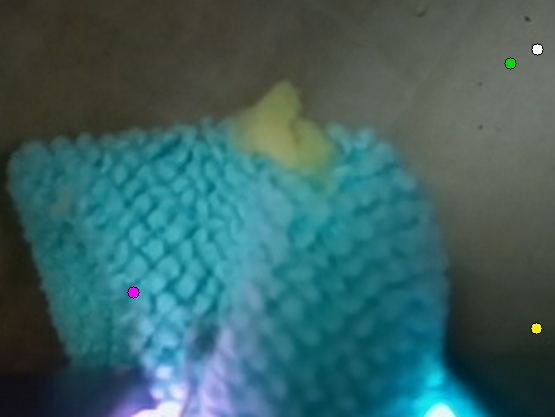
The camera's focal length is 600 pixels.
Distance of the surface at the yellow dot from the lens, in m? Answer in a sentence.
It's about 0.081m away.
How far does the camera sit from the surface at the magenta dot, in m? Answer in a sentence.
It's about 0.068m away.
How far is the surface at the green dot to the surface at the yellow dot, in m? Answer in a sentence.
The distance is about 0.037m.
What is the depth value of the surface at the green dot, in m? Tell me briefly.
Roughly 0.084m.
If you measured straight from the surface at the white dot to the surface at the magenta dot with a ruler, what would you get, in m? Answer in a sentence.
That's roughly 0.065m.
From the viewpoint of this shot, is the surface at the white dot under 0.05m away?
no
